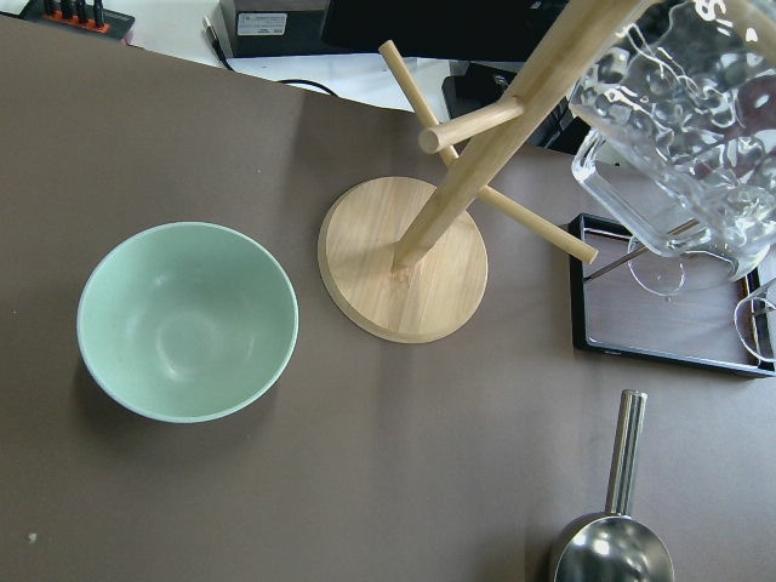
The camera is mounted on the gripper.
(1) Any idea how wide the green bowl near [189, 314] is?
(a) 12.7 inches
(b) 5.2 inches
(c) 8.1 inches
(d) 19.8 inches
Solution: (b)
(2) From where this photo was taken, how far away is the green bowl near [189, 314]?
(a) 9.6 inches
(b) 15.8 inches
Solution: (b)
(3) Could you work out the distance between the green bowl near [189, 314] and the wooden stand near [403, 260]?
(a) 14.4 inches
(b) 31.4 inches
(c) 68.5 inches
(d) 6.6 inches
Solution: (d)
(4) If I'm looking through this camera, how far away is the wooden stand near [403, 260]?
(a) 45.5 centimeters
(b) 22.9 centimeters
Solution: (a)
